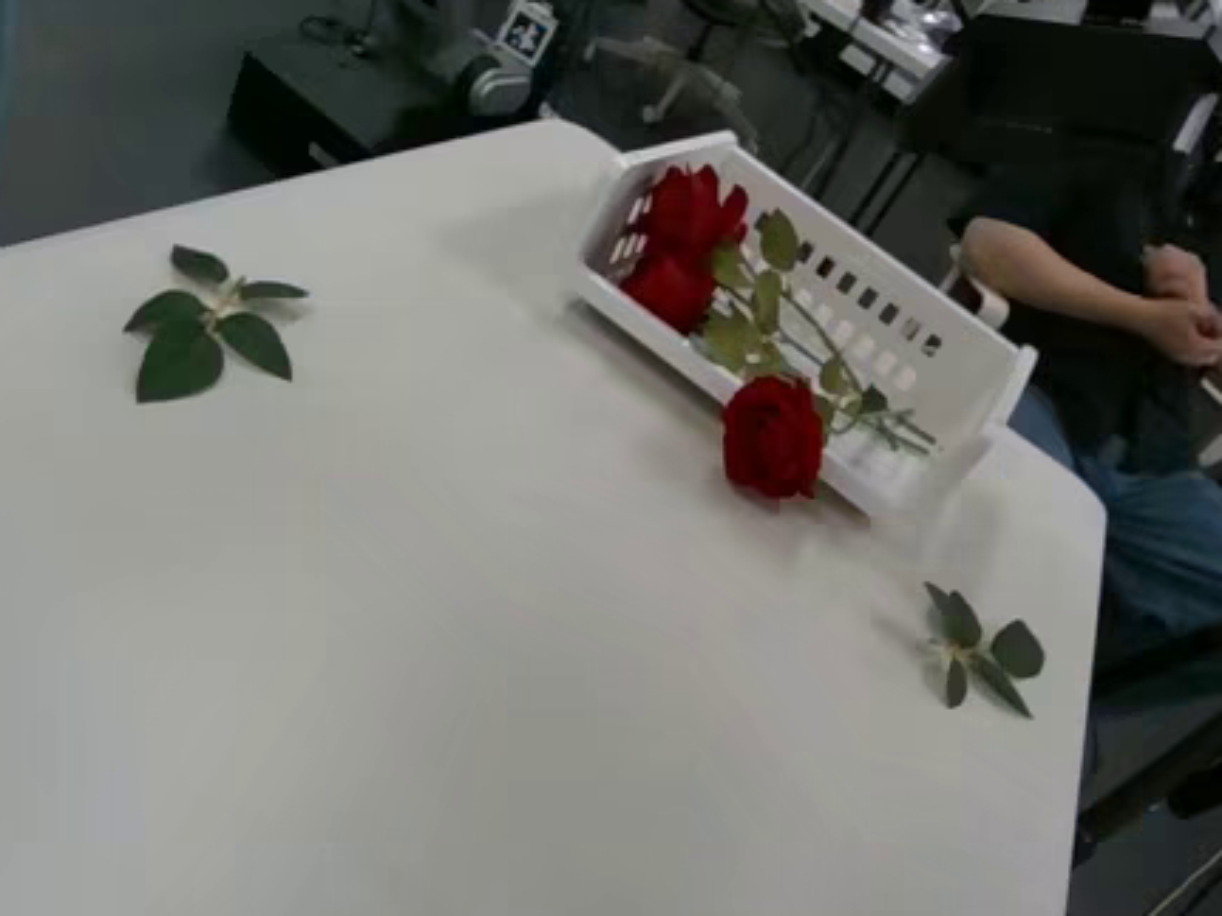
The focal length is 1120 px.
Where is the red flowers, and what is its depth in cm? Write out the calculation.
Pixel: (687, 219)
Edge pixels: (649, 198), (743, 229)
Size in the image = sqrt((743 - 649)**2 + (229 - 198)**2) = 99 px
Real size ~ 8.2 cm
Distance from the camera = focal length * real size / size in the image = 1120 * 8.2 / 99 = 92.8 cm
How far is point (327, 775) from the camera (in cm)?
49.0
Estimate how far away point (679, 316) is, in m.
0.909
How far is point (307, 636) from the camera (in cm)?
54.2
